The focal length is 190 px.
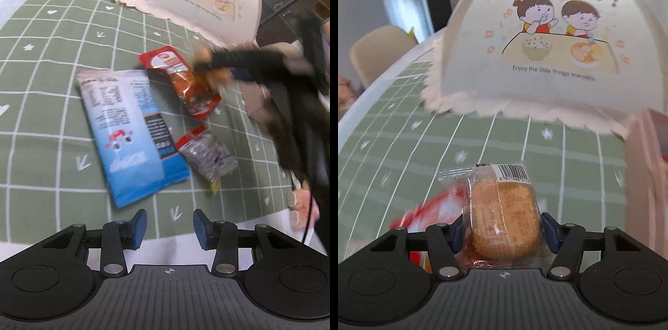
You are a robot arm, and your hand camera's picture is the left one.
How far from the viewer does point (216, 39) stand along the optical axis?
381 mm

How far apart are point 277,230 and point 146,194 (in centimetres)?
12.4

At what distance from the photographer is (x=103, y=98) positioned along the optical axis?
17.5cm

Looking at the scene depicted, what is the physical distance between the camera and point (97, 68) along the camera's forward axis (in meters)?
0.202

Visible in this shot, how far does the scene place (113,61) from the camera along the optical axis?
0.711 ft

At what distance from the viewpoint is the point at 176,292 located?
0.049 m

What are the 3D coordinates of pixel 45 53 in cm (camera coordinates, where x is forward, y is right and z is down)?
(16.9, -14.7, -13.8)

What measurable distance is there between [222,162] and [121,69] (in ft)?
0.590

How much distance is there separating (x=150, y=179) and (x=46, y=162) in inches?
3.95

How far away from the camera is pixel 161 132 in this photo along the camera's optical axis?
20.1cm

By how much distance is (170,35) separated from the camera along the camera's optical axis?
298 millimetres

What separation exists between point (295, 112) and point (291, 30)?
160.7 centimetres

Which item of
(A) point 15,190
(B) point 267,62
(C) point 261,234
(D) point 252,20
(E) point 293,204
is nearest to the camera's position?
(C) point 261,234

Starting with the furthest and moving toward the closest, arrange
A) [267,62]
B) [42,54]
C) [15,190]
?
[42,54], [267,62], [15,190]

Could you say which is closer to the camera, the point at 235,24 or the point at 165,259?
the point at 165,259

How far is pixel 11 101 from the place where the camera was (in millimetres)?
139

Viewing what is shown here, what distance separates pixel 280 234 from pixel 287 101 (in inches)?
5.35

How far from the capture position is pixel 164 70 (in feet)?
0.763

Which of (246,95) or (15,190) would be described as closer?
(15,190)

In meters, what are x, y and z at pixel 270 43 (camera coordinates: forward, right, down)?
(1.195, 0.887, -1.042)

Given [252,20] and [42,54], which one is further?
[252,20]

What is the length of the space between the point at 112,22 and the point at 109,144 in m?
0.229

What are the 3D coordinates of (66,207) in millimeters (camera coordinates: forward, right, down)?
(146, -86, 36)
